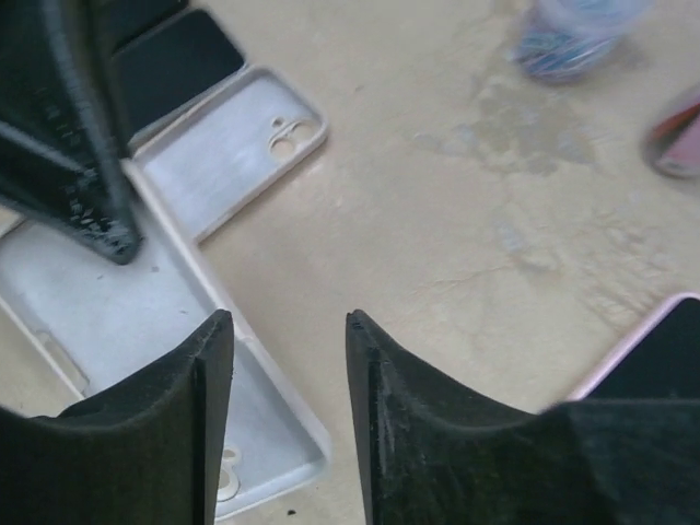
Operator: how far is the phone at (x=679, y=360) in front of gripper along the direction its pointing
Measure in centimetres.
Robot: 3.7 centimetres along the approach axis.
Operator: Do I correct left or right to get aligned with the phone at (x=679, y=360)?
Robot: Right, judging by the image.
